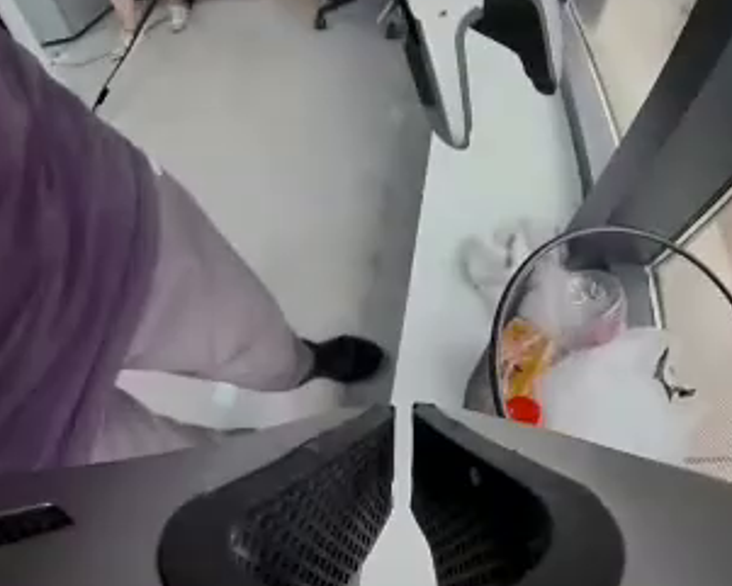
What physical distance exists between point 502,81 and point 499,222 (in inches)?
15.01

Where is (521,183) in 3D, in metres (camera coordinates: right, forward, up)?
(0.259, 0.557, 0.177)

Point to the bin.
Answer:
(635,356)

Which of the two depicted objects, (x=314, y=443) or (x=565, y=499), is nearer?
(x=565, y=499)

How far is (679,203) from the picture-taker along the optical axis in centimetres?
33.9

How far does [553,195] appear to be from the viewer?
546 millimetres

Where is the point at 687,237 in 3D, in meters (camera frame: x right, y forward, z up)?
(0.420, 0.381, 0.058)

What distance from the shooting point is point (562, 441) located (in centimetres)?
8.3

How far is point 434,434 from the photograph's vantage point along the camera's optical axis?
0.318ft

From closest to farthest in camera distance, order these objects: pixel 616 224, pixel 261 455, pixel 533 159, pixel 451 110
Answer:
1. pixel 261 455
2. pixel 451 110
3. pixel 616 224
4. pixel 533 159

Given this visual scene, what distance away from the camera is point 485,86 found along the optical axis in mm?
661

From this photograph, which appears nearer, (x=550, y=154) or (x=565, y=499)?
(x=565, y=499)

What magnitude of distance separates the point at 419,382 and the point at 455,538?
1.157 ft

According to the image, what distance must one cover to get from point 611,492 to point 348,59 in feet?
5.050

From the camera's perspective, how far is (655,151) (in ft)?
0.953

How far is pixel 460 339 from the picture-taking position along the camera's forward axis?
459mm

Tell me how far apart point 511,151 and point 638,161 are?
0.288m

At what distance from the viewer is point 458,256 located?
0.505m
